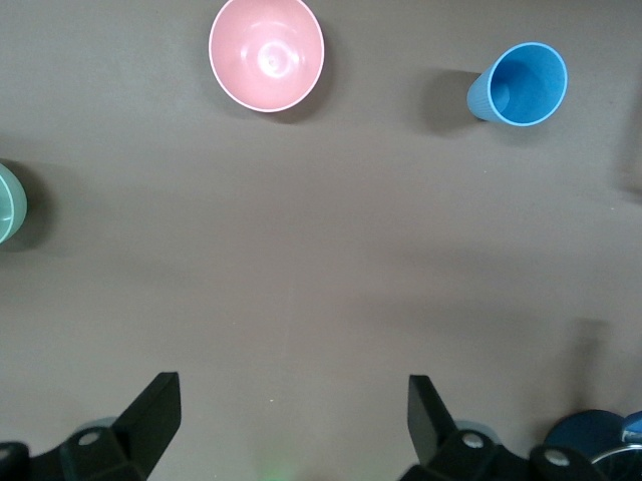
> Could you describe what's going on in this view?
The camera looks down on a plain grey surface with a pink bowl near the top, a light blue cup to the upper right and a pale green vessel cut off at the left edge. Two black gripper fingers reach in from the bottom, and some dark blue and shiny items are partly visible in the lower right corner.
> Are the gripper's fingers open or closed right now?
The gripper is open, with a wide gap between its two black fingers.
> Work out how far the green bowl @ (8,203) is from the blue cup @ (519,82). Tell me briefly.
Roughly 687mm.
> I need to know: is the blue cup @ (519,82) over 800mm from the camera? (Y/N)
N
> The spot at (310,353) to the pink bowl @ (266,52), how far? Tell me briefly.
roughly 428mm
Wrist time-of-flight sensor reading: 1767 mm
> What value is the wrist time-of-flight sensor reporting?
The wrist time-of-flight sensor is reporting 1767 mm.
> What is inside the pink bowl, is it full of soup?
No, the pink bowl is empty.
